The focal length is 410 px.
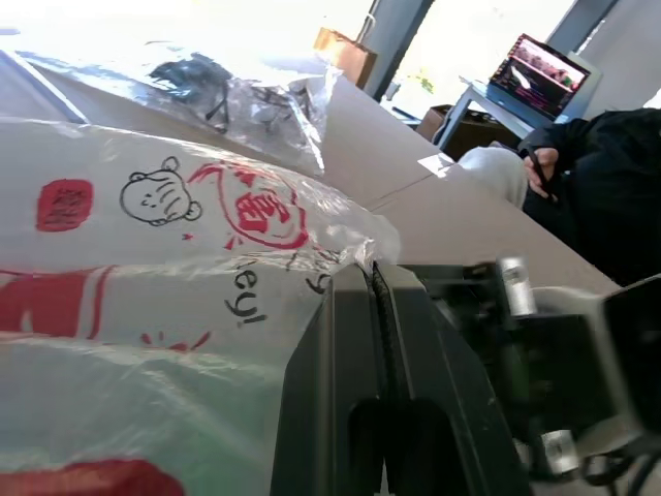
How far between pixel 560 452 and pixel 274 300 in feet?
0.359

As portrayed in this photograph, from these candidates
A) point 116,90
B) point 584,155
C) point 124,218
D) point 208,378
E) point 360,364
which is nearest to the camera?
point 360,364

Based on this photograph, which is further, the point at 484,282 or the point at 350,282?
the point at 484,282

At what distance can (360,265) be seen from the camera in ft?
0.308

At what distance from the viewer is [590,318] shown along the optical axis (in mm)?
150

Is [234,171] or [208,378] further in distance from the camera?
[234,171]

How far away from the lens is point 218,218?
12.7cm

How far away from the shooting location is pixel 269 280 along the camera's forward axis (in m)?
0.109

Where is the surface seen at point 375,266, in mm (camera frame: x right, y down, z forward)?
(10, 4, 92)

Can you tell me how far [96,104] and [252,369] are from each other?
40.6 cm

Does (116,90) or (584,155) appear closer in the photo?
(116,90)

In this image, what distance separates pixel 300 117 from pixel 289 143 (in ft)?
0.149

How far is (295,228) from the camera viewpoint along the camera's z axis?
0.126 meters

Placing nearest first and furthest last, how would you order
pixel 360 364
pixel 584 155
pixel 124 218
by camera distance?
pixel 360 364
pixel 124 218
pixel 584 155

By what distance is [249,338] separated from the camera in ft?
0.319

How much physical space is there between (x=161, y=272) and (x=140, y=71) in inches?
17.69

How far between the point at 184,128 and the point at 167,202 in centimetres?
33.8

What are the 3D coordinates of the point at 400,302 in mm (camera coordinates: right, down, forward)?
(13, 10, 75)

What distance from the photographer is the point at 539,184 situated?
98.6 cm

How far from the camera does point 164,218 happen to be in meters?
0.125

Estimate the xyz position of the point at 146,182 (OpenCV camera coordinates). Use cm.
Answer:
(-6.0, -2.2, 13.3)

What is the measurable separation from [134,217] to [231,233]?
0.100 ft

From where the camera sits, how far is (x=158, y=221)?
12.4 centimetres
